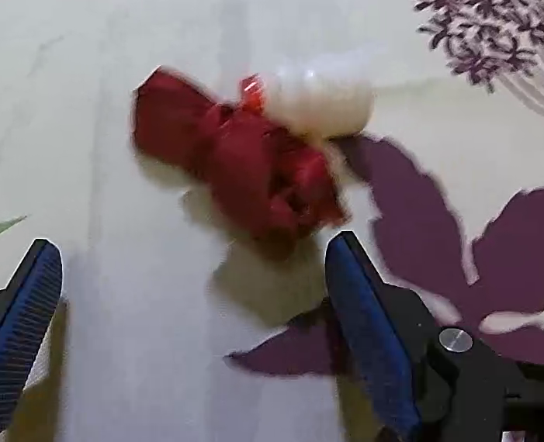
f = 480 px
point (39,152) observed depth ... 13.8 centimetres
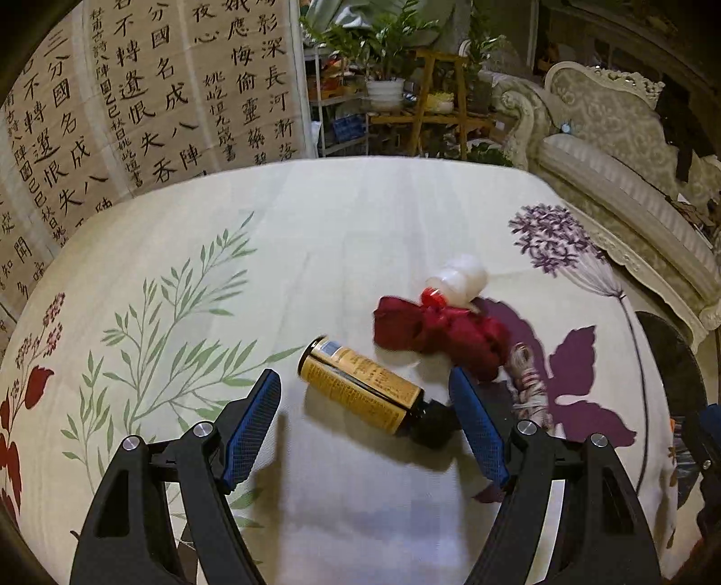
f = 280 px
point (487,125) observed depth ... 91.4 centimetres
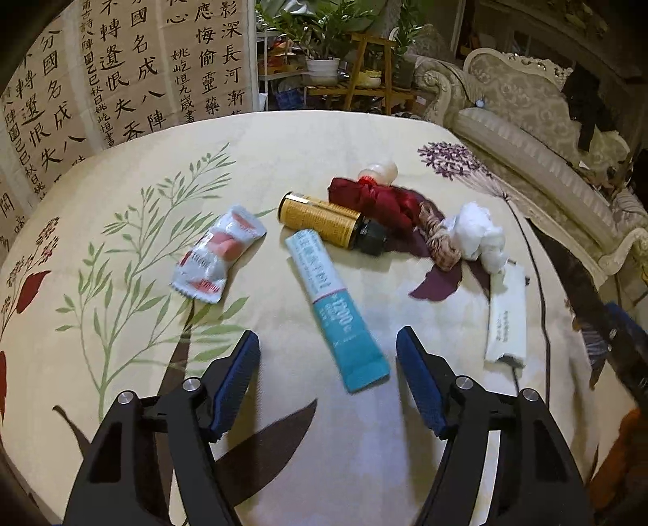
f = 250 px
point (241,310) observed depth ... 13.1 centimetres
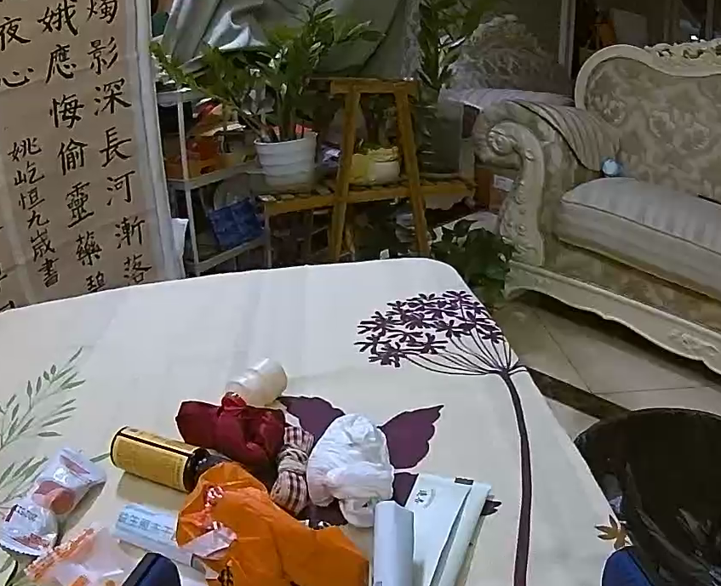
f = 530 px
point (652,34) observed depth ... 417.6 centimetres
